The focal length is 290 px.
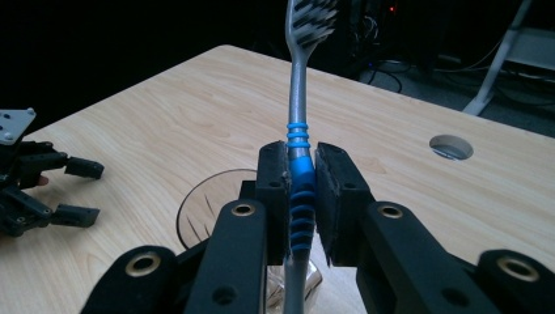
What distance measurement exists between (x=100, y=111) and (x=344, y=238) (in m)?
0.555

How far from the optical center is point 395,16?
1.783m

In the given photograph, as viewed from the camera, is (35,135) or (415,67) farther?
(415,67)

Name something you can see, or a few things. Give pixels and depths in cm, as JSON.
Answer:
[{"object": "blue toothbrush", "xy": [299, 139], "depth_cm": 10.3}]

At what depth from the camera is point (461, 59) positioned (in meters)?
1.826

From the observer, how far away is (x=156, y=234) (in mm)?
305

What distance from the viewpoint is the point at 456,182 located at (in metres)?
0.319

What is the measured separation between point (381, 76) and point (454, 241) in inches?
68.74

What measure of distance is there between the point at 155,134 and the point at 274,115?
187 millimetres

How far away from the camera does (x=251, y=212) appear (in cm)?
7.2

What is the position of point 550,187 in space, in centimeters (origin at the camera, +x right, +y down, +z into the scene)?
(29.3, 3.3, 30.3)

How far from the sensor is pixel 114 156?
411mm

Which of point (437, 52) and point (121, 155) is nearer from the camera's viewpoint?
point (121, 155)

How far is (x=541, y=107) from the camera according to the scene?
148.8 centimetres

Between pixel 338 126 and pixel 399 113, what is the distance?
0.097m

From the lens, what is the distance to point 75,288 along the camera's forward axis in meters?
0.268

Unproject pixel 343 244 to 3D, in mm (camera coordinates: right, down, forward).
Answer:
(19, 25, 80)

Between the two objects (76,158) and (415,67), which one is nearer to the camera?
(76,158)
